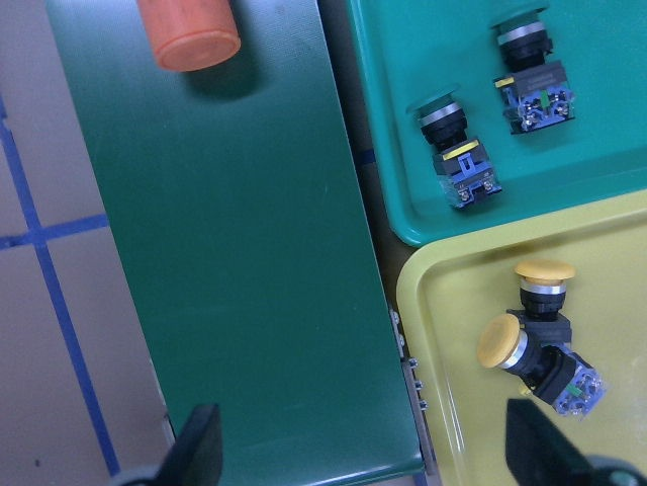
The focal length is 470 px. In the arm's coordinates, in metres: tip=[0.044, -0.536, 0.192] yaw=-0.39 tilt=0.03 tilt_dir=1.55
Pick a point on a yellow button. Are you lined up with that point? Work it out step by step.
Yellow button: at (499, 338)
Where the gripper would land: (348, 321)
Error right in the picture ≈ 0.097 m
Error up in the picture ≈ -0.017 m
Picture right, in the arm's axes = (cos(yaw), sin(yaw)) = (cos(-0.39), sin(-0.39)) = (0.925, -0.380)
Picture up, in the arm's axes = (-sin(yaw), cos(yaw)) = (0.380, 0.925)
Move = error right × picture right + error up × picture up = 0.097 × (0.925, -0.380) + (-0.017) × (0.380, 0.925) = (0.083, -0.053) m
Goal = tip + move = (0.044, -0.536) + (0.083, -0.053) = (0.127, -0.589) m
Length of the move = √(0.083² + (-0.053)²) = 0.098 m
Lined up (within 0.02 m)? 0.098 ≥ 0.02, so no
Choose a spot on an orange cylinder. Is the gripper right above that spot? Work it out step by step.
Orange cylinder: at (192, 34)
Where the gripper would land: (348, 321)
Error right in the picture ≈ -0.075 m
Error up in the picture ≈ 0.156 m
Picture right, in the arm's axes = (cos(yaw), sin(yaw)) = (cos(-0.39), sin(-0.39)) = (0.925, -0.380)
Picture up, in the arm's axes = (-sin(yaw), cos(yaw)) = (0.380, 0.925)
Move = error right × picture right + error up × picture up = -0.075 × (0.925, -0.380) + 0.156 × (0.380, 0.925) = (-0.010, 0.173) m
Goal = tip + move = (0.044, -0.536) + (-0.010, 0.173) = (0.034, -0.363) m
Length of the move = √((-0.010)² + 0.173²) = 0.173 m
Lined up (within 0.02 m)? 0.173 ≥ 0.02, so no
